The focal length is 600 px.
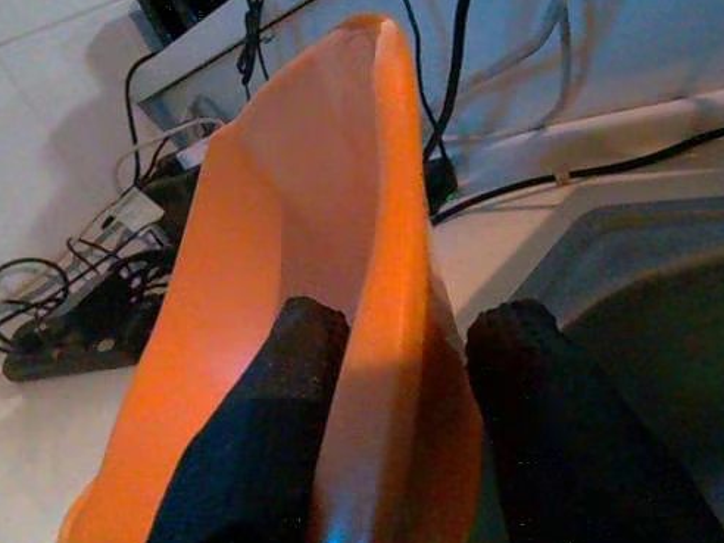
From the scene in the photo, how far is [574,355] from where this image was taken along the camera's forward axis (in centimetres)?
7.9

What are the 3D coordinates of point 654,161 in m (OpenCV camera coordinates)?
(0.192, -0.073, 0.380)

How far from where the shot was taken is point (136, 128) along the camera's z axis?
0.804 m

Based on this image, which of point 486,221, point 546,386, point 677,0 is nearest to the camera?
point 546,386

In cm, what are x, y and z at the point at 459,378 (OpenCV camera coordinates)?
(1.6, 1.7, 9.5)

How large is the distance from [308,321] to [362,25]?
0.071 metres

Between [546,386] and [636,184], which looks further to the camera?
[636,184]

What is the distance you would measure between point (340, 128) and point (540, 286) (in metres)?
0.220

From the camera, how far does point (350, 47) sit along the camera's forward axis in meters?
0.132

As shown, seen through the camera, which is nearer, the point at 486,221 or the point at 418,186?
the point at 418,186

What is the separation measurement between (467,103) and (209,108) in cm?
39.0

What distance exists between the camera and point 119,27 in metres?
0.790

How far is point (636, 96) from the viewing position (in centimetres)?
37.9

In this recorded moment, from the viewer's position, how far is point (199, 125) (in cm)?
72.5

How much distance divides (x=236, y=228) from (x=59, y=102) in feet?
2.195

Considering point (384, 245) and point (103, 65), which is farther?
point (103, 65)

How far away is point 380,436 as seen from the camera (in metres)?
0.063

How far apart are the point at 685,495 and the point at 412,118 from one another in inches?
2.61

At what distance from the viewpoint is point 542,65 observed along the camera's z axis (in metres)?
0.402

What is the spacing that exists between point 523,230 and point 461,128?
12.8 centimetres

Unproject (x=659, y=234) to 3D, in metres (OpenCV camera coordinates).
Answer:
(0.165, -0.020, 0.321)

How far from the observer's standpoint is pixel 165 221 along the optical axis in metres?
0.695

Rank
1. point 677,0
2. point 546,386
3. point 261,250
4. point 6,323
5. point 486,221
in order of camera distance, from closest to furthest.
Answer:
1. point 546,386
2. point 261,250
3. point 677,0
4. point 486,221
5. point 6,323
